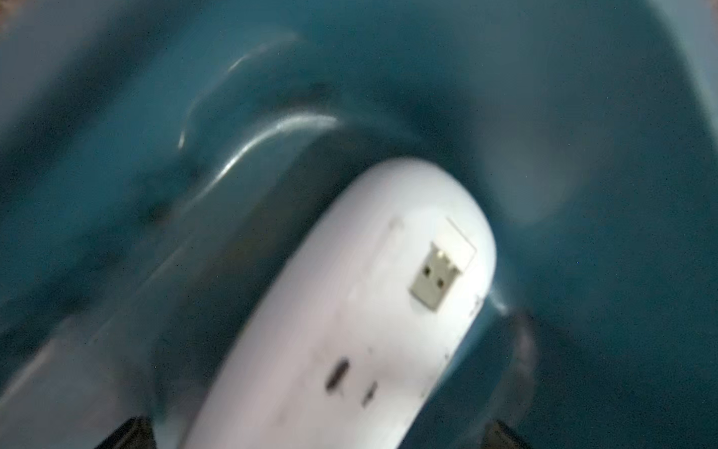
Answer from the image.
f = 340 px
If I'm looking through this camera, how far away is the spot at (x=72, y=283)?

3.0in

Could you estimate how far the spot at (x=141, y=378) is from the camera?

3.4in

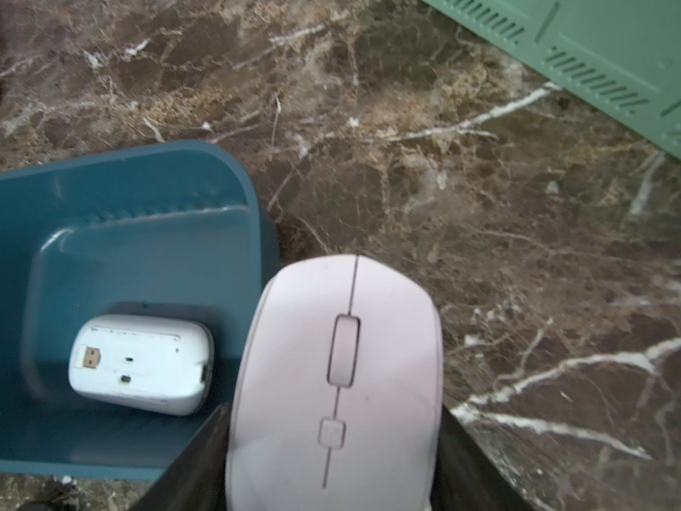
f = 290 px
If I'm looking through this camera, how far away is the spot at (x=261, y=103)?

9.2in

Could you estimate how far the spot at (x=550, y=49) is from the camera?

7.5in

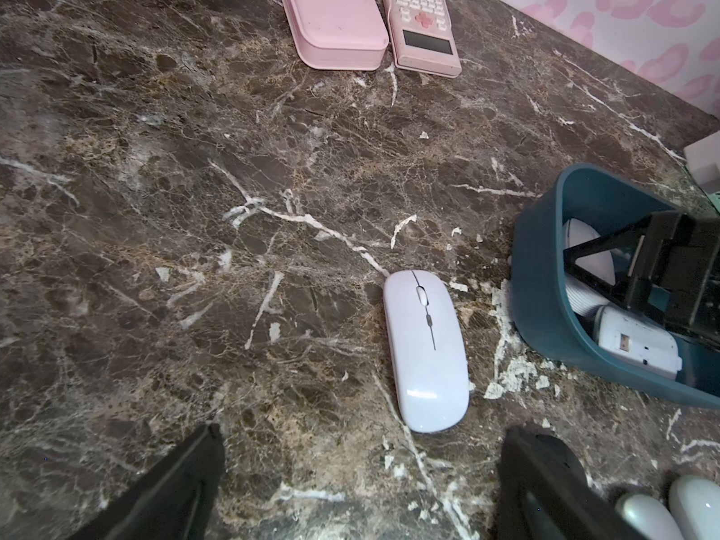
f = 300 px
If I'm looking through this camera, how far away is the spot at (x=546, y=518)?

3.1in

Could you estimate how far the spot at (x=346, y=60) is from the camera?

11.6in

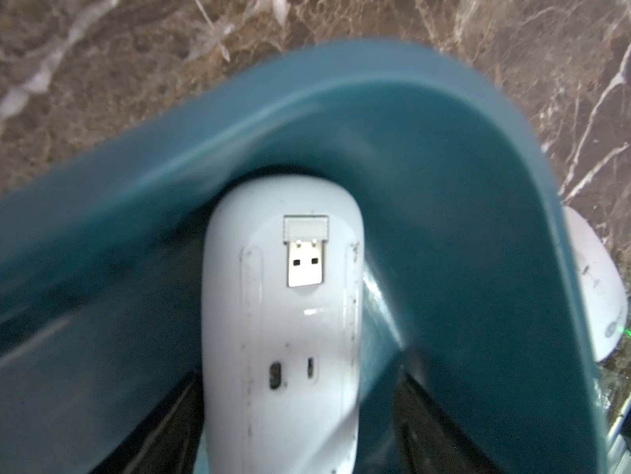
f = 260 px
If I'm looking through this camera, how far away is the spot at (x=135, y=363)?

3.2in

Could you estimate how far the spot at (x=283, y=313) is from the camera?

2.7in

